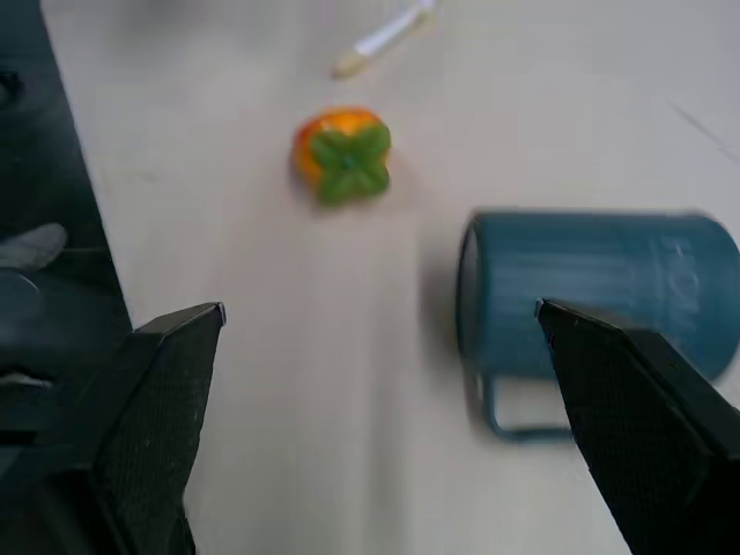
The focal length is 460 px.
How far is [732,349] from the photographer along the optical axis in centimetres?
16.4

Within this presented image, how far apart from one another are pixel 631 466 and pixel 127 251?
0.832 ft

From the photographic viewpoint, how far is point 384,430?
207 mm

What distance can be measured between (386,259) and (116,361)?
0.188 meters

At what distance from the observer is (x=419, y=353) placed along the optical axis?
22.4 cm

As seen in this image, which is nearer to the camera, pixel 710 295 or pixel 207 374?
pixel 207 374

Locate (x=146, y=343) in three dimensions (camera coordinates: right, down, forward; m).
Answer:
(-0.034, 0.010, 0.071)

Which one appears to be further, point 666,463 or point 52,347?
point 52,347

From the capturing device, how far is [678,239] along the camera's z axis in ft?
0.567

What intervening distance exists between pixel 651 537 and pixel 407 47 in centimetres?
33.0

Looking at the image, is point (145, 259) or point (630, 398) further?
point (145, 259)

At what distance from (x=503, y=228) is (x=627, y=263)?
0.154 ft

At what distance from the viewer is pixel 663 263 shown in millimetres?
169

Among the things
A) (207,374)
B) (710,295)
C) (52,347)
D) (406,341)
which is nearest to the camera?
(207,374)

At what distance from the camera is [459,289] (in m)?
0.216

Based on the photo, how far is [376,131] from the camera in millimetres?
234

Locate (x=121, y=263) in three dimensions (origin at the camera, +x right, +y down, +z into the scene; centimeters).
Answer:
(-13.1, -0.8, 24.7)

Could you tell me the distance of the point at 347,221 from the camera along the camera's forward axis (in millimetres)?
258

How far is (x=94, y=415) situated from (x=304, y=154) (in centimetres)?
19.8

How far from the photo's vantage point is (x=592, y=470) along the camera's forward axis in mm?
78

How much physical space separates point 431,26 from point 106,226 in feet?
0.870

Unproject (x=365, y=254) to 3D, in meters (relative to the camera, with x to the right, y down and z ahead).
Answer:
(0.001, -0.012, 0.249)

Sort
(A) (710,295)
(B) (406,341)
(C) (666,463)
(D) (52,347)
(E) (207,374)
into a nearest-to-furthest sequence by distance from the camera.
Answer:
(C) (666,463) < (E) (207,374) < (A) (710,295) < (B) (406,341) < (D) (52,347)
